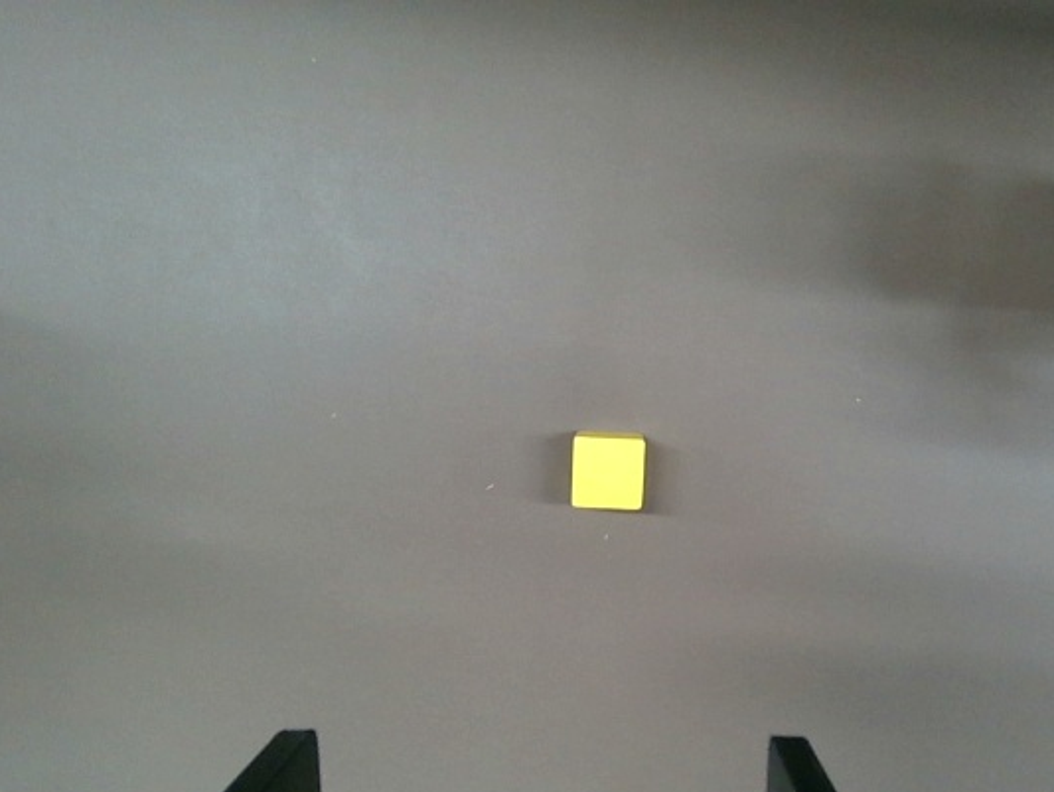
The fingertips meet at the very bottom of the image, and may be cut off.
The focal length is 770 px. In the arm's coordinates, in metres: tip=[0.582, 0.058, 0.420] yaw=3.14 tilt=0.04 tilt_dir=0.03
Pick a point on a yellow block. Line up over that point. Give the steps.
Yellow block: at (606, 482)
Spot straight below the gripper: (600, 499)
Offset right in the image: about 0.005 m
Offset up in the image: about 0.012 m
Image right, in the arm's axes = (cos(yaw), sin(yaw)) = (cos(3.14), sin(3.14)) = (-1.000, 0.002)
Image up, in the arm's axes = (-sin(yaw), cos(yaw)) = (-0.002, -1.000)
Move = offset right * image right + offset up * image up = 0.005 * (-1.000, 0.002) + 0.012 * (-0.002, -1.000) = (-0.005, -0.012) m
Target = tip + move = (0.582, 0.058) + (-0.005, -0.012) = (0.577, 0.046) m
Distance to move = sqrt((-0.005)^2 + (-0.012)^2) = 0.013 m
Lined up before the move (within 0.02 m)? 0.013 < 0.02, so yes
